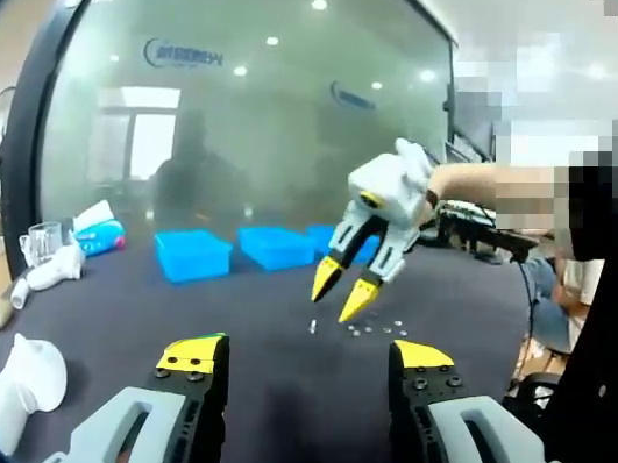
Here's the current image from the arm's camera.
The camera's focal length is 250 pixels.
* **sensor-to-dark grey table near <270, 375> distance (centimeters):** 19.1
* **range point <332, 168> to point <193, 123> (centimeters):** 49.6
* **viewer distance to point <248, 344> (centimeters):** 23.1
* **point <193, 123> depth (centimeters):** 56.7
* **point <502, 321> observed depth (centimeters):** 28.0
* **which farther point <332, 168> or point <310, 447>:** point <332, 168>
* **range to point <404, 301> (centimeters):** 35.8
